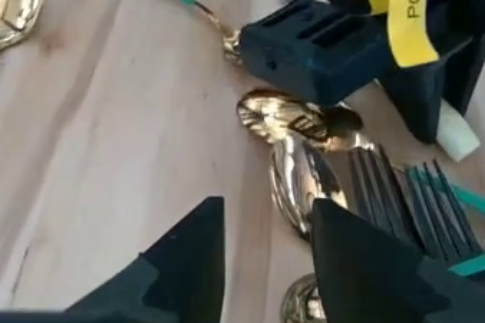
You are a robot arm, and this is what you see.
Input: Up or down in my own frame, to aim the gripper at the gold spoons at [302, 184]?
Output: down
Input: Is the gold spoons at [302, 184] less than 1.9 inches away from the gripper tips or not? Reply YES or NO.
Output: NO
